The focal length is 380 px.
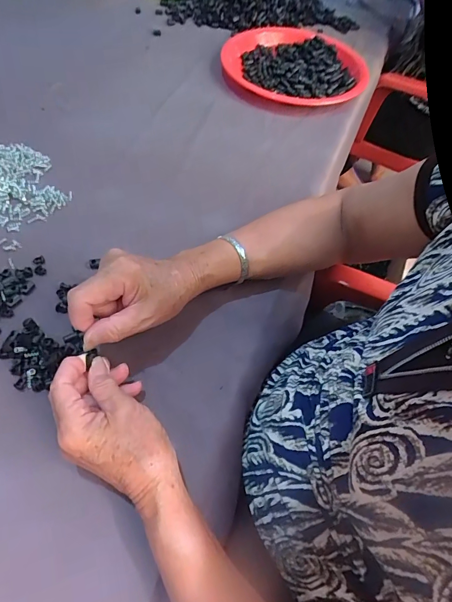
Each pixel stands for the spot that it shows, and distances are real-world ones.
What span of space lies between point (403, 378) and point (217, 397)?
0.568 ft

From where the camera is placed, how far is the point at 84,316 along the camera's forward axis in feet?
1.05

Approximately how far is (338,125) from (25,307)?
0.54 m

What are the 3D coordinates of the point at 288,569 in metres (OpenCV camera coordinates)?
(0.055, 0.236, 0.336)

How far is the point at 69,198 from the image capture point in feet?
1.63

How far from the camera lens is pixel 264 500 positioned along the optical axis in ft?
1.16

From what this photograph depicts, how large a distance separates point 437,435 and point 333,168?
473mm

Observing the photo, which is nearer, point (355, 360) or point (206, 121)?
point (355, 360)

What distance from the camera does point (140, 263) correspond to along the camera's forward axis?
33.5cm

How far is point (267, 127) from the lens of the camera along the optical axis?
0.61m

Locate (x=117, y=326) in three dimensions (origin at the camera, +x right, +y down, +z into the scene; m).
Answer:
(-0.093, 0.022, 0.328)

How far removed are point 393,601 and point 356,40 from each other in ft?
3.10

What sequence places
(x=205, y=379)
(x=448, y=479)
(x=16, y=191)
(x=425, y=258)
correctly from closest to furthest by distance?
1. (x=448, y=479)
2. (x=425, y=258)
3. (x=205, y=379)
4. (x=16, y=191)

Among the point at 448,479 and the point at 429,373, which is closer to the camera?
the point at 448,479

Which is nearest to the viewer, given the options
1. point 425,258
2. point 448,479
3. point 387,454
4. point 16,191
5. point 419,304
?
point 448,479

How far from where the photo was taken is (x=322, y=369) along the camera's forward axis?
0.37 m

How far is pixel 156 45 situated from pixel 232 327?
0.60m

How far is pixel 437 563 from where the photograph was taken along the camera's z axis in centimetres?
20.4

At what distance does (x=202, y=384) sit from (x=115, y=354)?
92mm

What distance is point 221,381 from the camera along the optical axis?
1.246ft

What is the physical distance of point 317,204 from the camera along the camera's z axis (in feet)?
1.44

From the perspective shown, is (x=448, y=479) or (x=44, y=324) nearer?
(x=448, y=479)

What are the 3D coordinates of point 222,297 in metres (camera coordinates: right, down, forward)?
(-0.004, -0.004, 0.425)
